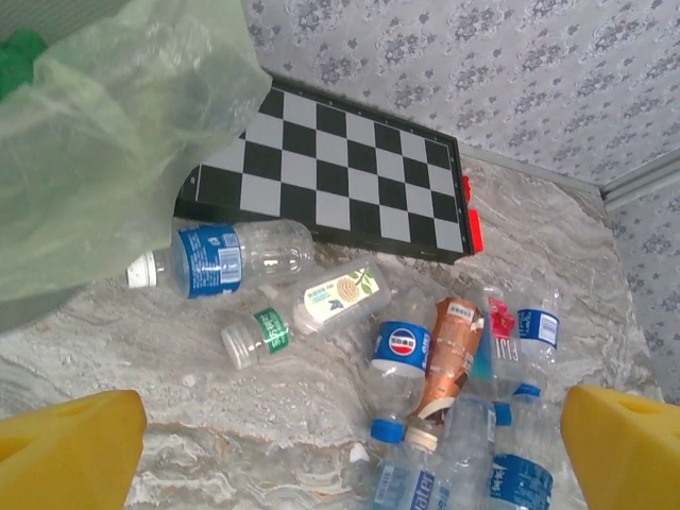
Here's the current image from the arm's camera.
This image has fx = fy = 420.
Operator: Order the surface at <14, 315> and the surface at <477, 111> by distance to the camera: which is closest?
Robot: the surface at <14, 315>
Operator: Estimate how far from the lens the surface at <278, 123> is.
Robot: approx. 45.4 cm
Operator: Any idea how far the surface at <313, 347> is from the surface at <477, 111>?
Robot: approx. 43.6 cm
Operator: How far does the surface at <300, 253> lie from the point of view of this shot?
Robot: approx. 39.1 cm
